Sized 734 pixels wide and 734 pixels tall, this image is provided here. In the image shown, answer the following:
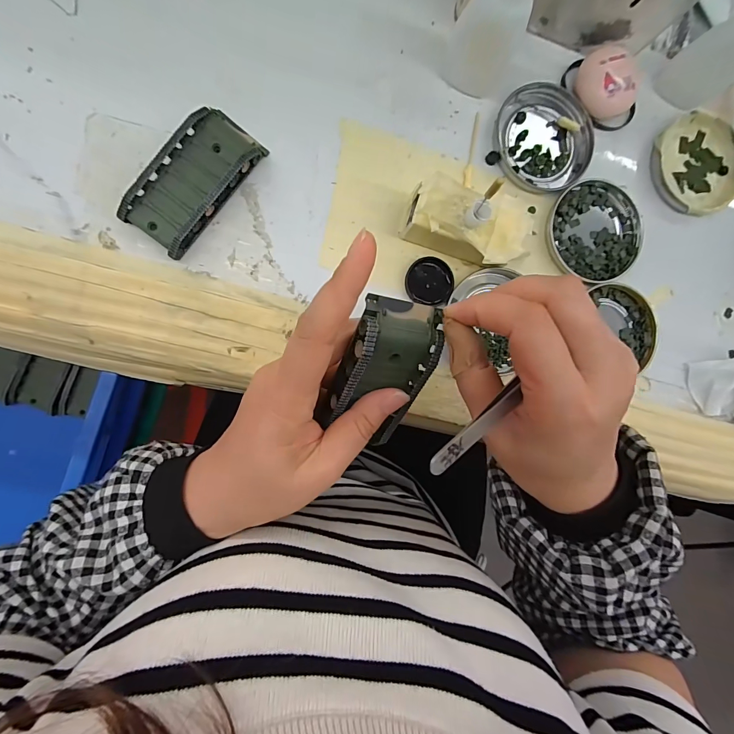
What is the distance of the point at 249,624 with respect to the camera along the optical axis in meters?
0.160

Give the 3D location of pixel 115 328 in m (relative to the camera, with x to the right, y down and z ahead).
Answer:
(-0.163, -0.025, 0.240)

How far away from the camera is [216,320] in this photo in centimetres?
25.1

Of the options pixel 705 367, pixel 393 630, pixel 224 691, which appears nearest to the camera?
pixel 224 691

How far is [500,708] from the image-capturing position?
157 mm

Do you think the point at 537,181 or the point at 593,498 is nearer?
the point at 593,498

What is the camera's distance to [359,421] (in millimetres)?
188

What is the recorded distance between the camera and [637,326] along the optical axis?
302 millimetres

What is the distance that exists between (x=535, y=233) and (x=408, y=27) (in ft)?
0.587

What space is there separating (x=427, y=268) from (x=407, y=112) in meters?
0.115

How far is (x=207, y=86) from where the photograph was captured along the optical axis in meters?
0.255

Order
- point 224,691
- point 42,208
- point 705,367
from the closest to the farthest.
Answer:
point 224,691, point 42,208, point 705,367

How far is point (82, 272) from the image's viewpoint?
23.6cm

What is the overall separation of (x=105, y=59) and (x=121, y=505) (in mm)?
282

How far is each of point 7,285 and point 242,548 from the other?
219 millimetres

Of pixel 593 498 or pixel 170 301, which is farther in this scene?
pixel 170 301

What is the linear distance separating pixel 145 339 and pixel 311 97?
0.207 m

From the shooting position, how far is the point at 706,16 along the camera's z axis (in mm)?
296

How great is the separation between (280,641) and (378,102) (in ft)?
1.100

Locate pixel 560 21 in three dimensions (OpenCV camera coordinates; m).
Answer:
(0.149, -0.266, 0.284)

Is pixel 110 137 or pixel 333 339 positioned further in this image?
pixel 110 137

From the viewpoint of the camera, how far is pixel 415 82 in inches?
10.77

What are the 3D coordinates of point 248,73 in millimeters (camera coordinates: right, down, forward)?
(-84, -206, 260)
